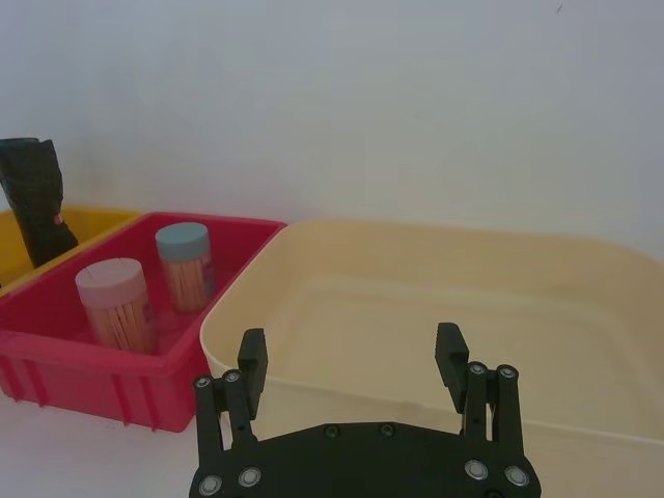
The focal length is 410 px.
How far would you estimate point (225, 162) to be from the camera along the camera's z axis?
46.0 centimetres

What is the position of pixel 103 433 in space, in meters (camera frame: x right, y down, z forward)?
(-0.165, 0.133, 0.292)

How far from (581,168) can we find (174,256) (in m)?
0.395

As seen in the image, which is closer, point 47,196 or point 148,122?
point 47,196

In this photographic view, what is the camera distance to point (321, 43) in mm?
387

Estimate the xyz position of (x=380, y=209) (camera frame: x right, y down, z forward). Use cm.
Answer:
(5.2, -4.2, 44.4)

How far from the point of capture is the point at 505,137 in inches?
15.30

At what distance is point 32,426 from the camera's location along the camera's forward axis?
0.976ft

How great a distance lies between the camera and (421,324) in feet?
1.323

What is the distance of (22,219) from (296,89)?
31.6cm

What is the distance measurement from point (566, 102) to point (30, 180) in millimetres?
520

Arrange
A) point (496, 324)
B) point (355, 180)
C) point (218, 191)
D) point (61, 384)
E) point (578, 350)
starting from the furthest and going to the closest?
point (218, 191), point (355, 180), point (496, 324), point (578, 350), point (61, 384)

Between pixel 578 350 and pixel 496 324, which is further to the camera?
pixel 496 324

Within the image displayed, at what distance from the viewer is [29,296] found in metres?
0.336

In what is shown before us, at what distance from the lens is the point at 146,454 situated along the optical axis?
0.277m

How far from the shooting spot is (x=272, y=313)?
0.392m

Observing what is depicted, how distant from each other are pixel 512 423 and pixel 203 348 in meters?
0.186

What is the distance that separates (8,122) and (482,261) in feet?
1.924

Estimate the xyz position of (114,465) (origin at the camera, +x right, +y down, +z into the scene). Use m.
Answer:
(-0.145, 0.145, 0.270)

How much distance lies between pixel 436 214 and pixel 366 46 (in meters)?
0.179

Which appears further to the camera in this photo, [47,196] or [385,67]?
[47,196]

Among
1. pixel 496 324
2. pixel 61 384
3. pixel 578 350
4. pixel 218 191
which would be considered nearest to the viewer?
pixel 61 384

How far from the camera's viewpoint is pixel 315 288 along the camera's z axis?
45.6 cm
